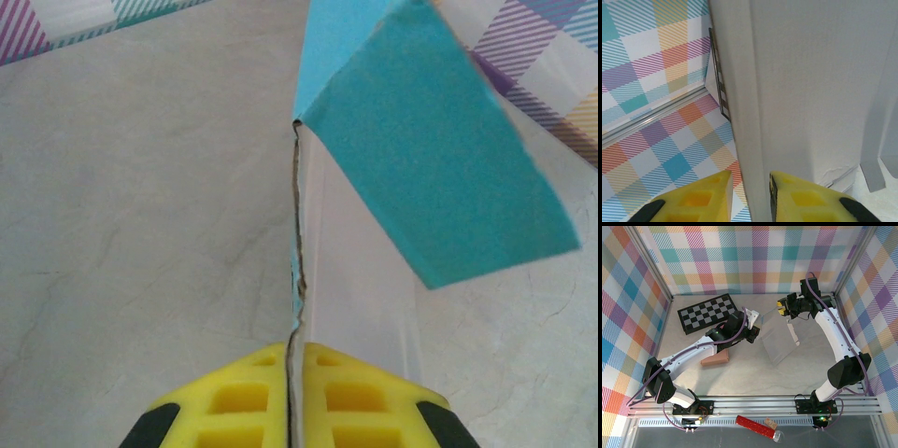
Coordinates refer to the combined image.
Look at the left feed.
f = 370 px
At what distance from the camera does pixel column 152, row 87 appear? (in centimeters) The camera is 42.7 centimeters from pixel column 152, row 87.
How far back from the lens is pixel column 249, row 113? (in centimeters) 43.3 centimeters, roughly.
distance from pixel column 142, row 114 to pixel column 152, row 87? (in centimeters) That's roughly 4.4 centimeters.
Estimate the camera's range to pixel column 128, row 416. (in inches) Depth: 10.6 inches.
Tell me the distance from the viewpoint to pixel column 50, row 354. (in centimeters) It's about 28.0 centimeters away.
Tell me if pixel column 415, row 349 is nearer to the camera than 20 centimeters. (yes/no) No
